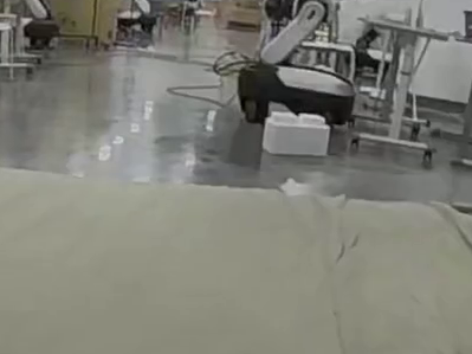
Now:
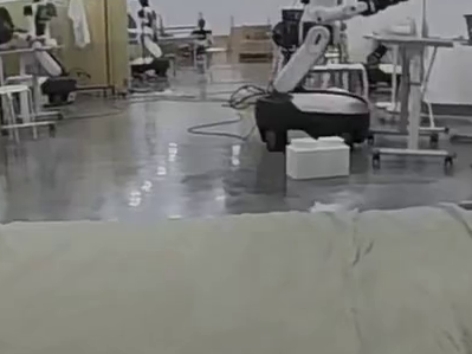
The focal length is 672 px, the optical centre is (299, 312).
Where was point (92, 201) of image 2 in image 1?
[61, 152]
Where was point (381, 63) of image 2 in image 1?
[371, 47]
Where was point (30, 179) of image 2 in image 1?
[0, 120]
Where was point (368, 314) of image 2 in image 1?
[353, 319]
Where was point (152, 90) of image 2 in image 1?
[135, 45]
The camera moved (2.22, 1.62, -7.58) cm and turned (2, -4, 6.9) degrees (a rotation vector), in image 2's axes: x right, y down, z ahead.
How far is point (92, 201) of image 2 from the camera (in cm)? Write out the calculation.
In image 1: (61, 152)
Lens distortion: too large to triangulate
Depth by eye ≈ 338.6 cm
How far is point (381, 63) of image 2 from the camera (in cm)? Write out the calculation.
In image 1: (371, 47)
Lens distortion: too large to triangulate
Depth by eye ≈ 443.3 cm
